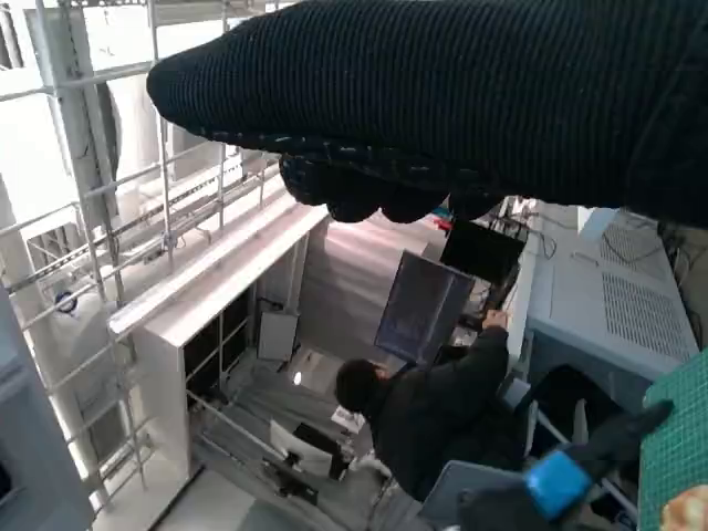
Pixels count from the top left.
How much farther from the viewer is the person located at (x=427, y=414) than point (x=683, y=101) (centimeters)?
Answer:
113.5 cm
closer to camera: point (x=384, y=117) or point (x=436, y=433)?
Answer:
point (x=384, y=117)
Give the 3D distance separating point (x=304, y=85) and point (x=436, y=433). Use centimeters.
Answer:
121.8 cm
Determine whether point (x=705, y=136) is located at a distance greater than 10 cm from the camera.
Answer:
no
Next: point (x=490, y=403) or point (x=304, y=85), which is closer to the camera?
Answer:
point (x=304, y=85)
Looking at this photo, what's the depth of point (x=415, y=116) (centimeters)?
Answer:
6.0 cm
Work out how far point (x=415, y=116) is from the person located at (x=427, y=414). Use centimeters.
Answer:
121.5 cm
